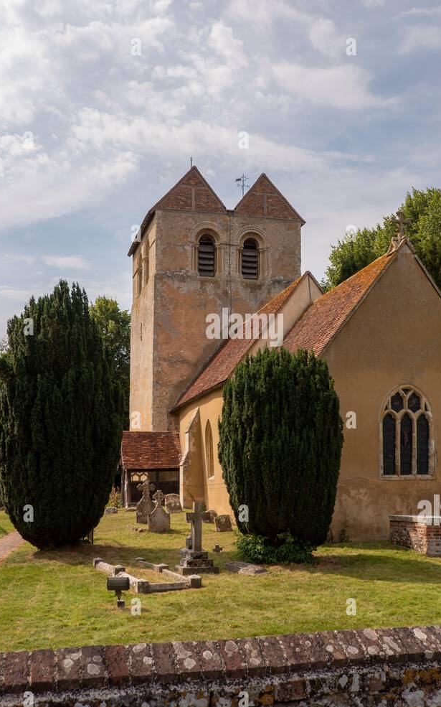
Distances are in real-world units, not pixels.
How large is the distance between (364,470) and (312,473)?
11.9ft

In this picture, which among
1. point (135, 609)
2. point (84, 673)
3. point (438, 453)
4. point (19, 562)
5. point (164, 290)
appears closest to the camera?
point (84, 673)

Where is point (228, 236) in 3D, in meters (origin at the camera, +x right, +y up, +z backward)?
(0.40, 5.86, -33.33)

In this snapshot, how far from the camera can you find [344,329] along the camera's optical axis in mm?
17806

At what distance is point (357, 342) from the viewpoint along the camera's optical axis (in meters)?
17.9

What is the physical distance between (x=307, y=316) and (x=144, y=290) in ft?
47.5

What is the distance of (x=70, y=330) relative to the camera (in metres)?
16.7

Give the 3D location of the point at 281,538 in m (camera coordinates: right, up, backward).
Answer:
(1.36, -4.11, -14.67)

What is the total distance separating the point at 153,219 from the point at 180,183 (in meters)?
2.26

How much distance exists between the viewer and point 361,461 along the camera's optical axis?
17.6 meters

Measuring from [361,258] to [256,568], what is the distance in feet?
79.2

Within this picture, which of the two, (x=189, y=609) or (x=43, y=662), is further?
(x=189, y=609)

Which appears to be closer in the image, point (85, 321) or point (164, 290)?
point (85, 321)

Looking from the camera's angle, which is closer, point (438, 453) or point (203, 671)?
point (203, 671)

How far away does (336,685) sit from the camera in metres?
4.55

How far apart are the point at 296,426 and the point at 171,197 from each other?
21007mm

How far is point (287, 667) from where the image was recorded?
4.49 m

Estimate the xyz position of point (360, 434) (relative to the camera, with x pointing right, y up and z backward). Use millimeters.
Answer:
(3751, -2172, -17650)

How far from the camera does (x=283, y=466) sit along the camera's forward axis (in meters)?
14.4

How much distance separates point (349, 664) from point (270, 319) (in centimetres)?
1981

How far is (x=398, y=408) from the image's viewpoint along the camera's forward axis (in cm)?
1823

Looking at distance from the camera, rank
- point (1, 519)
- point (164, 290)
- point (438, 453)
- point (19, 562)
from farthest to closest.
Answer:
point (164, 290) > point (1, 519) > point (438, 453) > point (19, 562)

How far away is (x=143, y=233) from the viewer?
36124 millimetres
